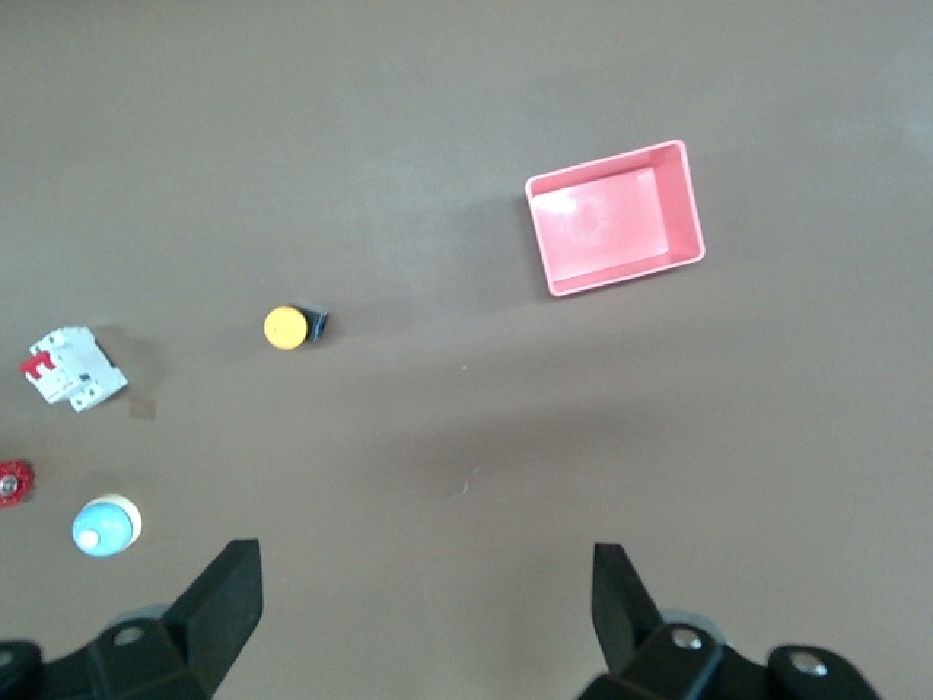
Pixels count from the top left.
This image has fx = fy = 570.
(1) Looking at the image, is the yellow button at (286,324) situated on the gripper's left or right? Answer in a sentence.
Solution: In this image, the yellow button at (286,324) sits on the gripper's left.
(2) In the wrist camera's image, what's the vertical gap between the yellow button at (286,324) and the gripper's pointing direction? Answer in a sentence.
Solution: In the gripper's own frame, the yellow button at (286,324)'s up/down displacement from the approach line is 46 mm up.
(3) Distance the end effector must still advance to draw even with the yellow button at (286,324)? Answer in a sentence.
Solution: Along the gripper's pointing direction, the yellow button at (286,324) lies ahead of the fingertips by 337 mm.
